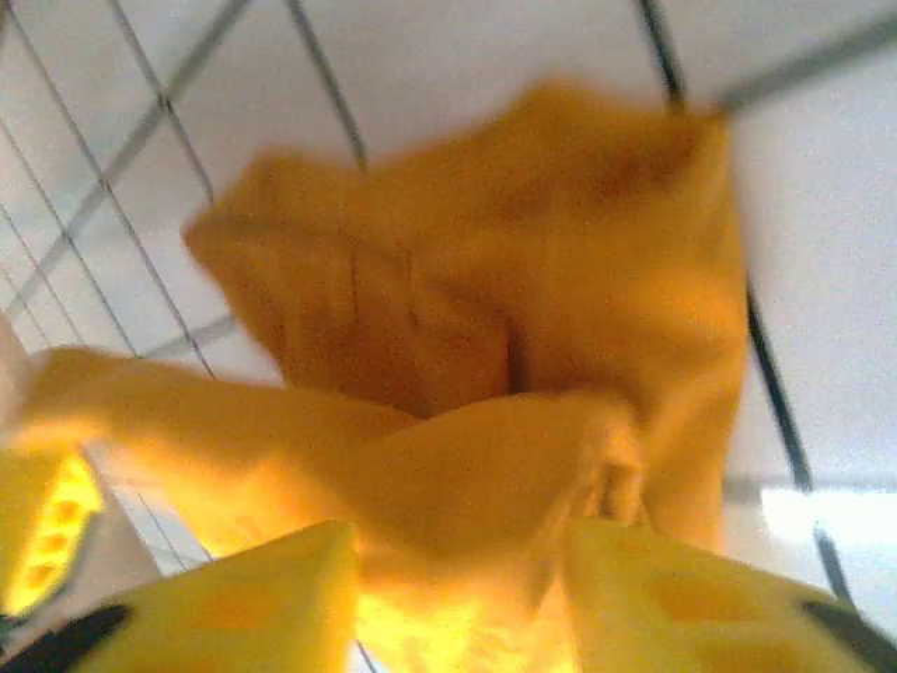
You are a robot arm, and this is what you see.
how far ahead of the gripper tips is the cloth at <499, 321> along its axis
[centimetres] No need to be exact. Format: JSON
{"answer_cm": 9}
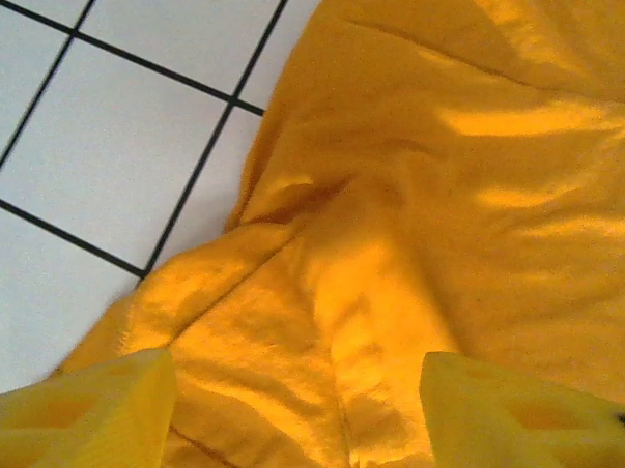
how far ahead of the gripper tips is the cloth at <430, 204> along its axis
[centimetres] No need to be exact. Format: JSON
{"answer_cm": 11}
